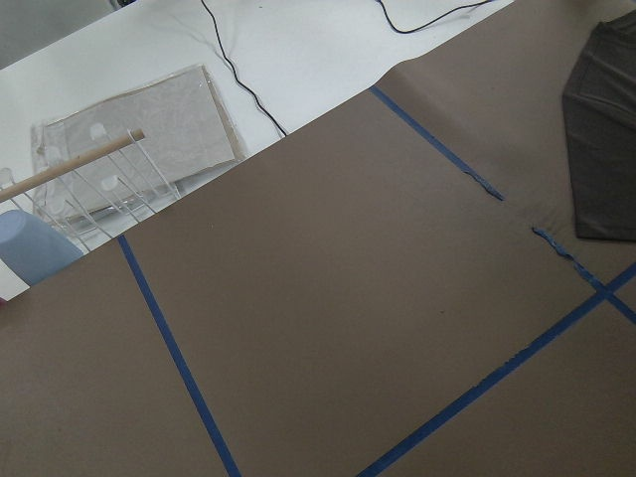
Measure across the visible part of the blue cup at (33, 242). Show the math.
Actual size ≈ 6.8 cm
Endpoints: (9, 267), (50, 226)
Size in the image = √((50 − 9)² + (267 − 226)²) = 58 px
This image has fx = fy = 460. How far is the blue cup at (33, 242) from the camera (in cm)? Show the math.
Depth = focal length × actual size / size in the image = 460 × 6.8 / 58 = 53.9 cm
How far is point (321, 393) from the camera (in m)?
0.464
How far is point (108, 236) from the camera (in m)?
0.723
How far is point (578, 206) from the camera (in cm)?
52.3
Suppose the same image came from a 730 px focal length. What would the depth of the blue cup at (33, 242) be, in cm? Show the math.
Depth = focal length × actual size / size in the image = 730 × 6.8 / 58 = 85.6 cm
